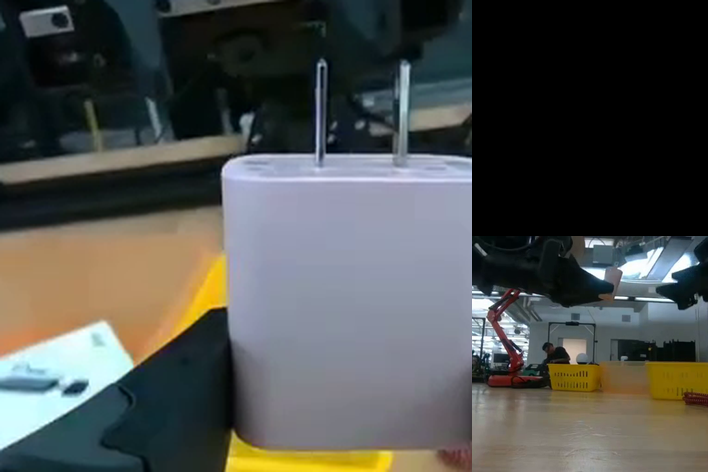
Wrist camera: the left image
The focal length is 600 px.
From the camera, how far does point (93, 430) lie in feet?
0.218

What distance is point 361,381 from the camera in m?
0.083

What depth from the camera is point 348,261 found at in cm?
7.8

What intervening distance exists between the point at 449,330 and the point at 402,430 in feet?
0.055

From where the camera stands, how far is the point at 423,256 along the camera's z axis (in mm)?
77

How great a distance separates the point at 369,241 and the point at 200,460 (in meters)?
0.034

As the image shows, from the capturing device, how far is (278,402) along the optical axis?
8.6cm

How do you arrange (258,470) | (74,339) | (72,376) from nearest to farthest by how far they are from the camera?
(258,470) → (72,376) → (74,339)

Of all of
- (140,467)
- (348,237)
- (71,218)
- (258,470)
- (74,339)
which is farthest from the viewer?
(71,218)

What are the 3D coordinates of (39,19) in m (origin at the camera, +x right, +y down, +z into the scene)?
(-0.073, -0.081, 0.233)

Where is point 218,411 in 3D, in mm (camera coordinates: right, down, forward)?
(-2, 20, 70)

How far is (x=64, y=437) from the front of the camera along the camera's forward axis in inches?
2.52

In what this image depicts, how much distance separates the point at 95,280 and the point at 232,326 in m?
0.331

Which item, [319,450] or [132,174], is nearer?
[319,450]

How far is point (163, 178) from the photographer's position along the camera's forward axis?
596mm

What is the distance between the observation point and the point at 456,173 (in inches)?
3.10

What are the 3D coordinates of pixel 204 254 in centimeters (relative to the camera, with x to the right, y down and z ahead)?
(-1.8, 1.1, 36.3)

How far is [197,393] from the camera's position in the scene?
7.5cm

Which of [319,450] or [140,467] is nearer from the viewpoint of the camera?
[140,467]

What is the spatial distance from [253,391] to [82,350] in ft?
0.993

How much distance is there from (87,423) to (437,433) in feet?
0.161

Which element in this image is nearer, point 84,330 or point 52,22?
point 52,22
